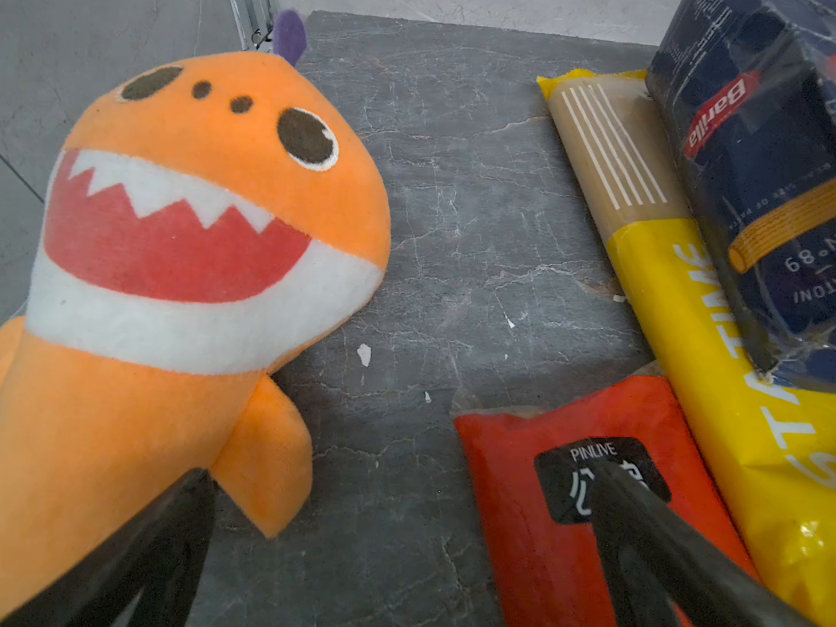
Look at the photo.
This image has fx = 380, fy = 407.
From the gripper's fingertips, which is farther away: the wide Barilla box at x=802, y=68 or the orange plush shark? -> The wide Barilla box.
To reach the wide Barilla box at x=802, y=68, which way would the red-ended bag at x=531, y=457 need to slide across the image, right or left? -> Right.
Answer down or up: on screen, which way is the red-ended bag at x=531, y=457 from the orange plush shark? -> Down.
